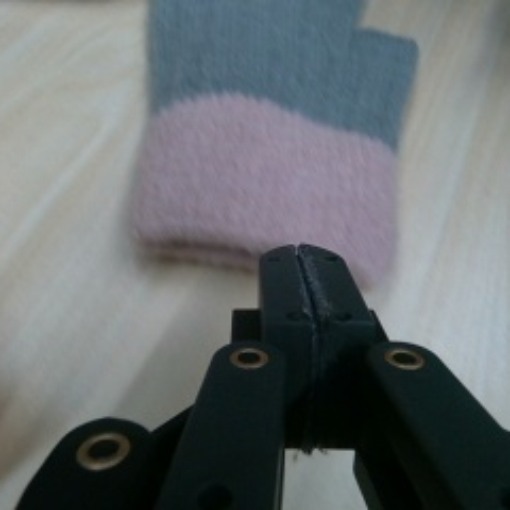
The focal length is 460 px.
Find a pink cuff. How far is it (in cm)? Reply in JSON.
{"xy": [268, 179], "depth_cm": 14.7}
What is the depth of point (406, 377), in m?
0.067
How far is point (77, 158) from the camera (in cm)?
15.7
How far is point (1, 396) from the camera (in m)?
0.122
